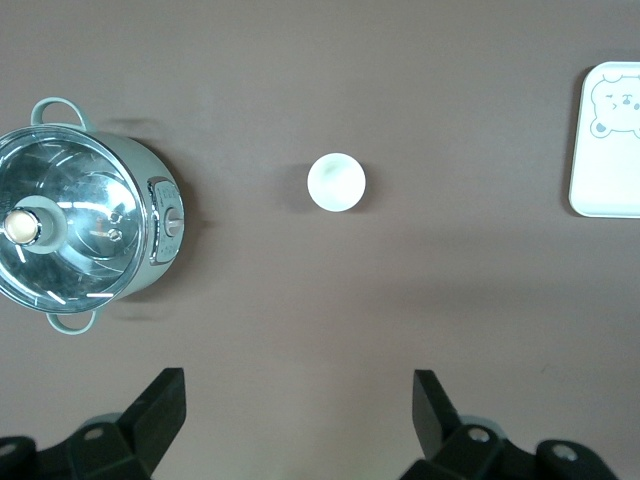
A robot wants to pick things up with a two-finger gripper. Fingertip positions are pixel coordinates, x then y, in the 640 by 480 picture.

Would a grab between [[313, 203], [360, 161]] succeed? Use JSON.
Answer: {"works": true}

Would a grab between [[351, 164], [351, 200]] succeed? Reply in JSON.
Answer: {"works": false, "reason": "too_narrow"}

